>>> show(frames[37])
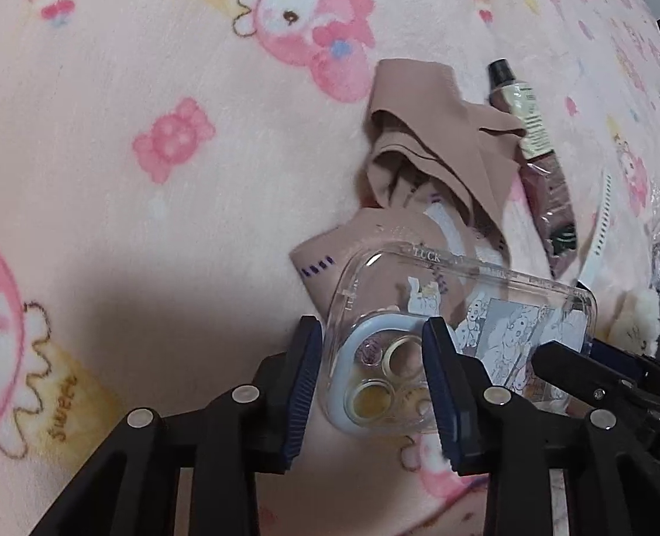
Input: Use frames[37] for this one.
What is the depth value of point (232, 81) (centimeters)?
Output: I'd say 11.8 cm.
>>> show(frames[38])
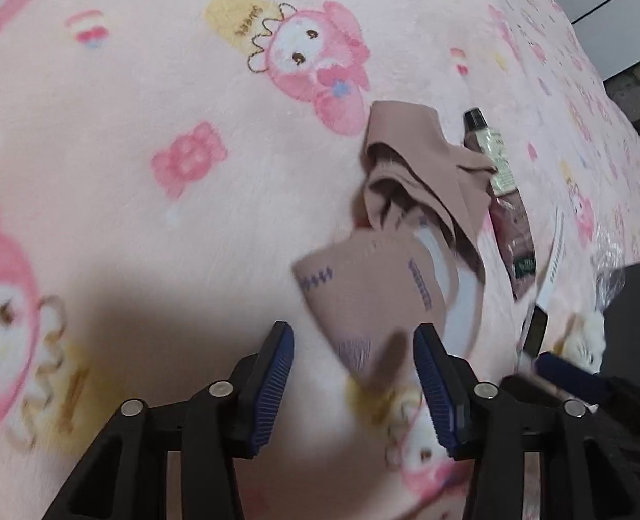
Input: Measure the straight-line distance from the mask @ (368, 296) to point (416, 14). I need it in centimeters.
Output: Just about 21.5 cm.
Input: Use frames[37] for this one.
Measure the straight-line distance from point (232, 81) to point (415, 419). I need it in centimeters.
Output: Roughly 14.4 cm.
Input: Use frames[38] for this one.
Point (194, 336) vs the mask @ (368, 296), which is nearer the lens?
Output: It's point (194, 336).
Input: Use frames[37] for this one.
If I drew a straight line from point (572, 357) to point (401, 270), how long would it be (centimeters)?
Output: Approximately 9.5 cm.
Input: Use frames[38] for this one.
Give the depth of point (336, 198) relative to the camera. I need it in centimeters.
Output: Roughly 13.2 cm.
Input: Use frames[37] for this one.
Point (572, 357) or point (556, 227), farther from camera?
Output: Point (556, 227) is the farther one.
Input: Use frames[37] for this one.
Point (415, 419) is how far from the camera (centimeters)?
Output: Roughly 12.5 cm.
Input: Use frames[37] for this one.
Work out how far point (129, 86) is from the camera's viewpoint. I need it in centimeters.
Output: It's about 10.1 cm away.
